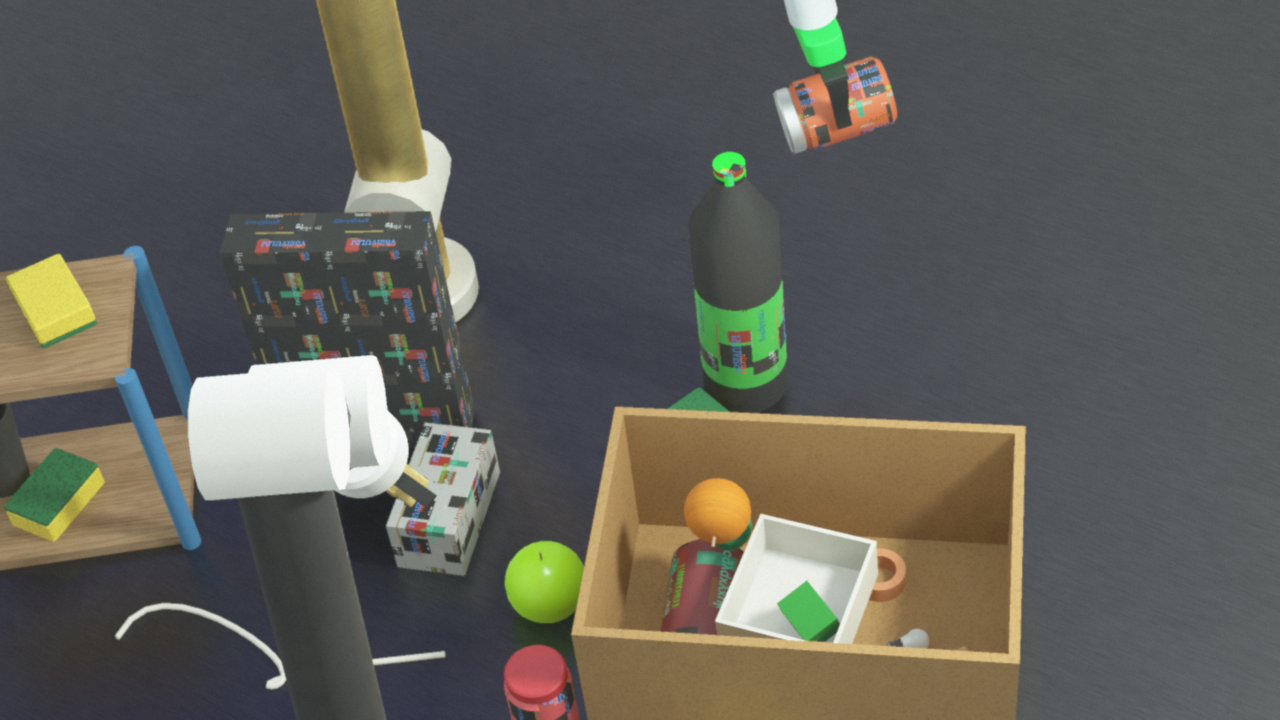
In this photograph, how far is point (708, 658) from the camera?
1.836 meters

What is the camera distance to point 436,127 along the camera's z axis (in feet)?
8.404

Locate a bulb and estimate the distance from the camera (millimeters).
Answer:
(912, 640), 1980 millimeters

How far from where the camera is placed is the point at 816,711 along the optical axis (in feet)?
6.149

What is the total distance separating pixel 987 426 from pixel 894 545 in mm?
187

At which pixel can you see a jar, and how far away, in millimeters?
(816, 110), 2070 millimeters

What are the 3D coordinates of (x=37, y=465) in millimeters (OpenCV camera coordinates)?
(-630, 110, 2235)

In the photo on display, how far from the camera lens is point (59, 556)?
2.156 metres

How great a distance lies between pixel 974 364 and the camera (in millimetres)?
2232

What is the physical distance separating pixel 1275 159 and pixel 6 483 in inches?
56.02

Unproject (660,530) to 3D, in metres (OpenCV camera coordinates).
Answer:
(0.020, 0.169, 2.117)

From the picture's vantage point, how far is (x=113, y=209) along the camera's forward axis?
8.246ft

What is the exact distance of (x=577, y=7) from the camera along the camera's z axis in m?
2.693

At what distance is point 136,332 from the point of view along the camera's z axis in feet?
7.784

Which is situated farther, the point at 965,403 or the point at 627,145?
the point at 627,145

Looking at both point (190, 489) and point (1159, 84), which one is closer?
point (190, 489)

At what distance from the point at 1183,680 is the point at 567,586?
57.4 cm

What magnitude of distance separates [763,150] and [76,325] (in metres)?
0.849
